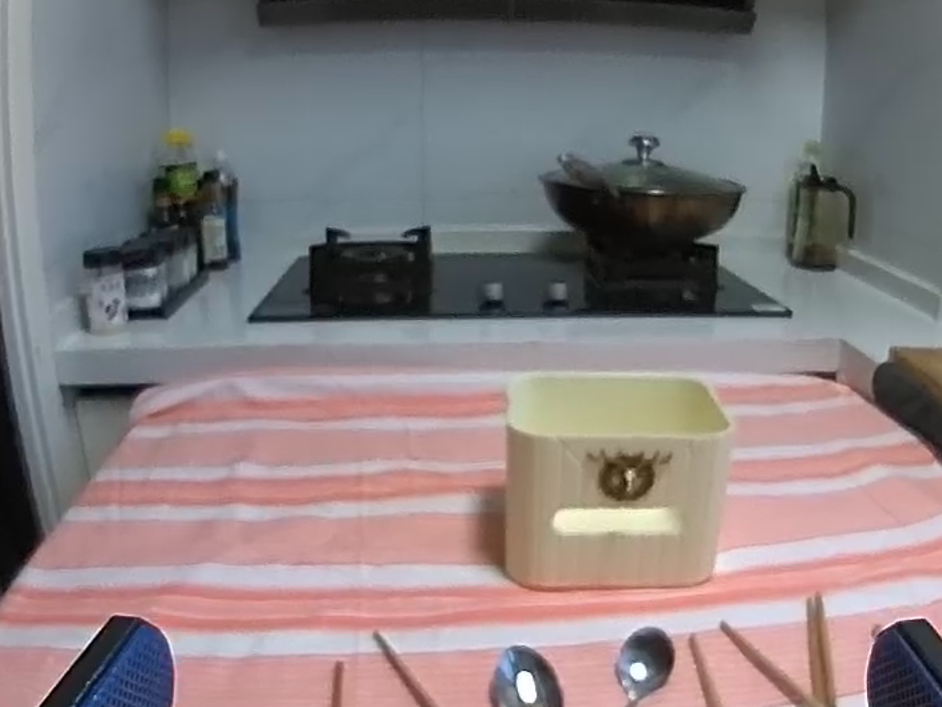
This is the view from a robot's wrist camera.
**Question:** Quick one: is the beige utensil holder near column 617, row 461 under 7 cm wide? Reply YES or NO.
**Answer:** NO.

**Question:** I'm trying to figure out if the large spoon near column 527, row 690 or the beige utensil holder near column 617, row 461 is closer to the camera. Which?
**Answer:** The large spoon.

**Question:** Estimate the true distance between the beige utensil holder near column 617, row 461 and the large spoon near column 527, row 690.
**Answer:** Approximately 17.3 cm.

